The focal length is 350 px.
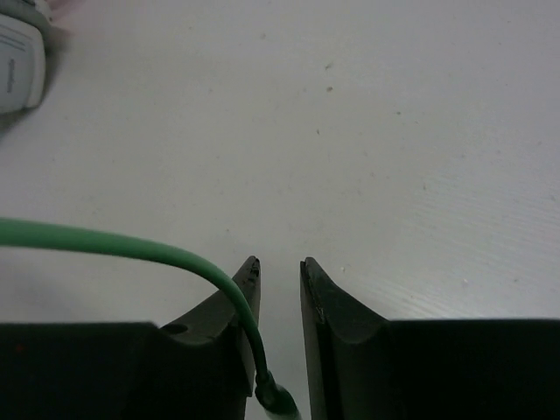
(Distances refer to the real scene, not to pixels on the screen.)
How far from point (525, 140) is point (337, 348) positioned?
28.4cm

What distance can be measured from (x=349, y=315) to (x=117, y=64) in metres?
0.451

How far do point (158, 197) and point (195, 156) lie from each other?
0.055 m

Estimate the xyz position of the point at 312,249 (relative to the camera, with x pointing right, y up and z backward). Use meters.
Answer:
(0.025, -0.030, -0.285)

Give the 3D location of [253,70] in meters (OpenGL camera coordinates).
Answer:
(-0.030, 0.150, -0.362)

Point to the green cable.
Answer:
(105, 243)

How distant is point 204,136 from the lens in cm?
35.2

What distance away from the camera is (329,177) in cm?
30.1

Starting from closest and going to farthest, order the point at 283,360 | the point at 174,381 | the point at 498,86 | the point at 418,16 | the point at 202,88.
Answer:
the point at 174,381 < the point at 283,360 < the point at 498,86 < the point at 418,16 < the point at 202,88

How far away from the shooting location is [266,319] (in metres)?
0.277

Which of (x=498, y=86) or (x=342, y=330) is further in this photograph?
(x=498, y=86)

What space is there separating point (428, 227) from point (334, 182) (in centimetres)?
8.4

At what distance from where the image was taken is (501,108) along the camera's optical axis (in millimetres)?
280

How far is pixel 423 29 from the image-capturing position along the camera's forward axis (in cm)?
32.3

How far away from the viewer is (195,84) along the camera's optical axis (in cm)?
37.7

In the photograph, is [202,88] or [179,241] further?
[202,88]

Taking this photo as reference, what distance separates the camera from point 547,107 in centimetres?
27.1

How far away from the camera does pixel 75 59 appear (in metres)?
0.445
